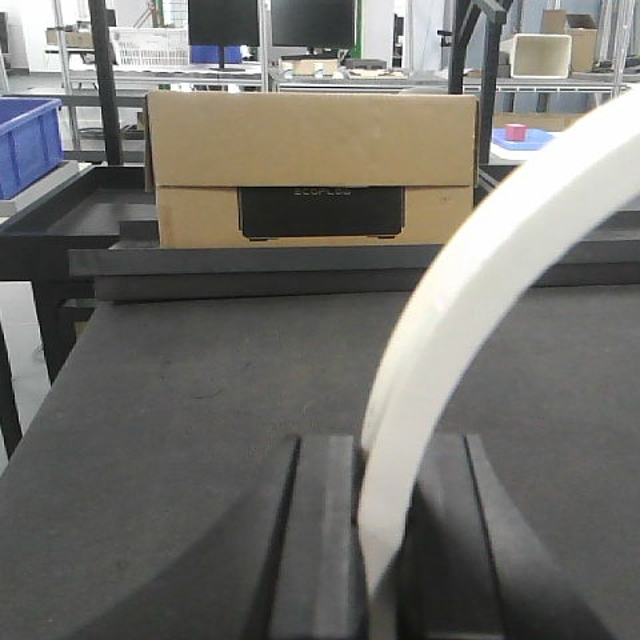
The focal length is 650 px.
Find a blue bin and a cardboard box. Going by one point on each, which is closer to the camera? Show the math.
Blue bin: at (8, 139), depth ≈ 137.3 cm
Cardboard box: at (258, 170), depth ≈ 89.7 cm
Depths: 89.7 < 137.3
Closer to the camera: cardboard box
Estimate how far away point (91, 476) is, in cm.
58.1
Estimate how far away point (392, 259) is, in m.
0.95
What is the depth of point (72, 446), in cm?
62.2
